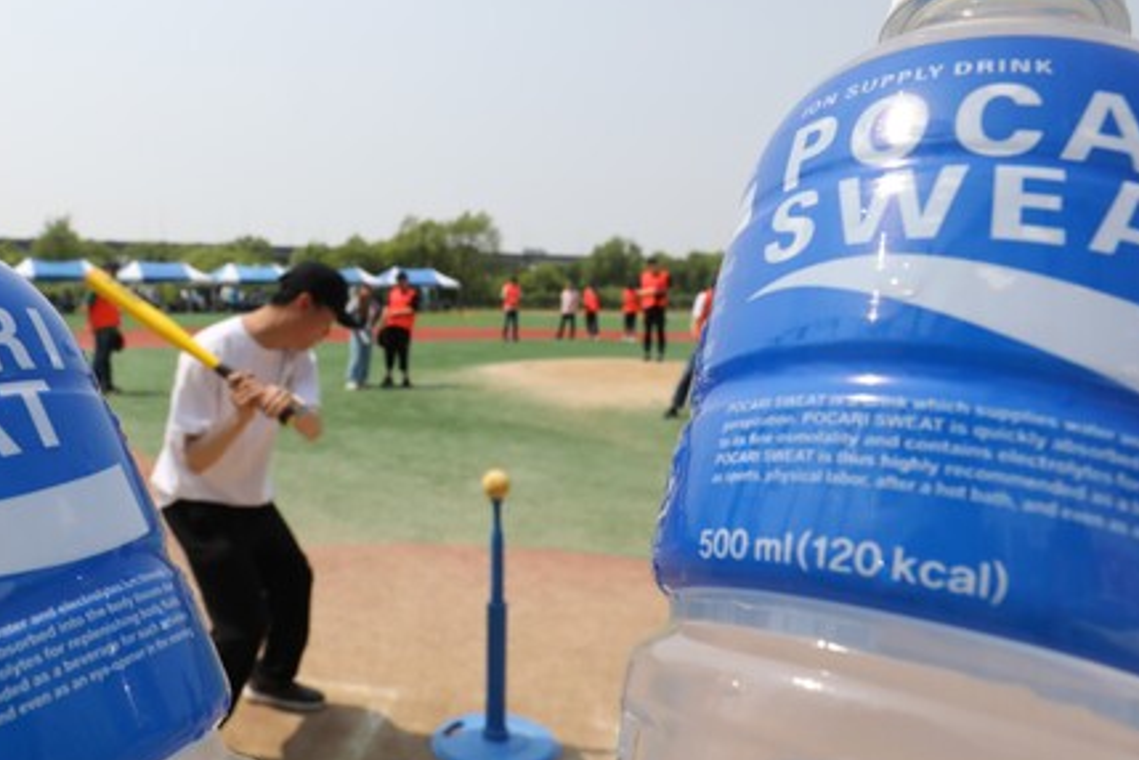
camera range to the blue bottle label at (996, 362) ... 18 cm
